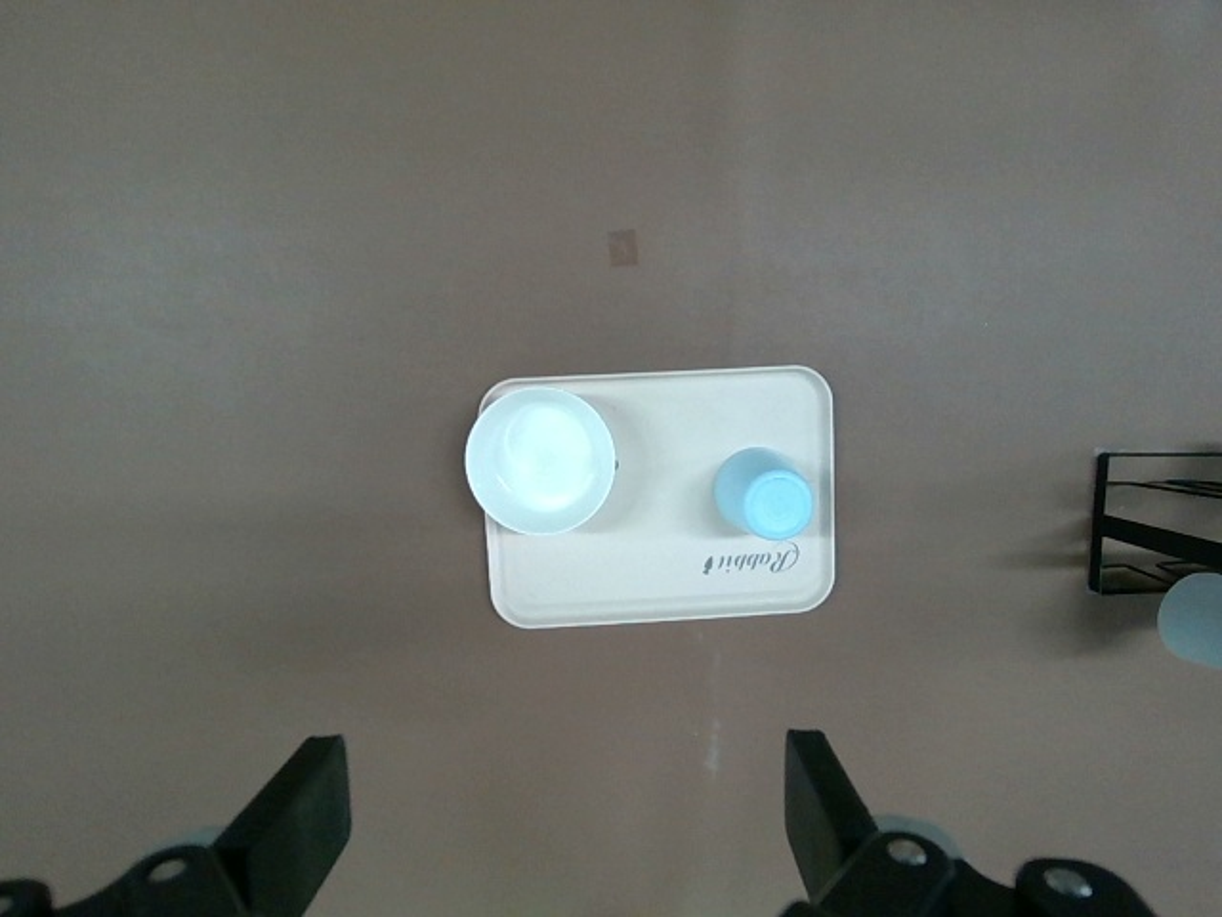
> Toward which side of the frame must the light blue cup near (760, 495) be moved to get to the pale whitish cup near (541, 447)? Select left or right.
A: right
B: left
B
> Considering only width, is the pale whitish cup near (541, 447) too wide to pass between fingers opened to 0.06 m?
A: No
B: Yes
B
